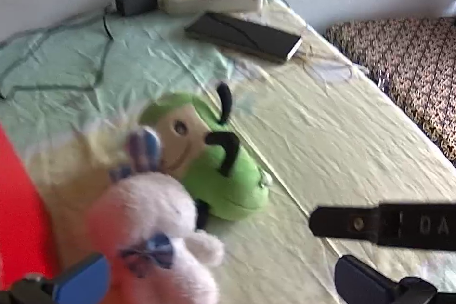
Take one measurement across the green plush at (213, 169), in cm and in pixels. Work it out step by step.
Physical size ≈ 11.9 cm
Opposite edges: (178, 93), (236, 219)
Size in the image = √((236 - 178)² + (219 - 93)²) = 139 px
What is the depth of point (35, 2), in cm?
50.2
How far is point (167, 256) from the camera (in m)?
0.241
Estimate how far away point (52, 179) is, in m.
0.340
